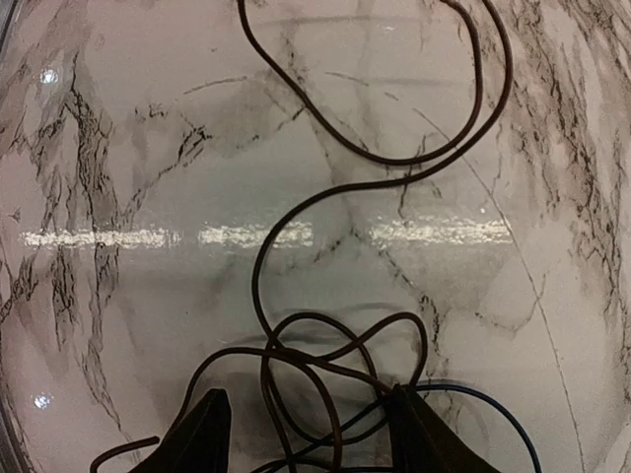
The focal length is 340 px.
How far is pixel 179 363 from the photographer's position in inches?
4.11

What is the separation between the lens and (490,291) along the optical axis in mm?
95

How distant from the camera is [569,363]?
0.299ft

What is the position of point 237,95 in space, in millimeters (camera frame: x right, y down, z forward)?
(-23, -45, 103)

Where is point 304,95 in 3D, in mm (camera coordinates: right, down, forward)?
(-1, -43, 100)

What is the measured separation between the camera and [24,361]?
0.371ft

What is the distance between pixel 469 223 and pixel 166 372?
0.112m

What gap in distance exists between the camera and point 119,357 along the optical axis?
10.7cm

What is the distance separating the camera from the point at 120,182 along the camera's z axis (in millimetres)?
107

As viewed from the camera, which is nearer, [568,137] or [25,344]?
[568,137]

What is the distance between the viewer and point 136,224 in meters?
0.106

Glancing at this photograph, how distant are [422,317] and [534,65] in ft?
0.320

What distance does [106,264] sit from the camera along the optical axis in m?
0.107

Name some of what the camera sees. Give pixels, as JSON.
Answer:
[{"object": "blue wire", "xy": [488, 397]}]

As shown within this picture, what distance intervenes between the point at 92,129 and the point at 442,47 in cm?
13.0

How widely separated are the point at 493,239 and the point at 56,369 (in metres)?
0.175
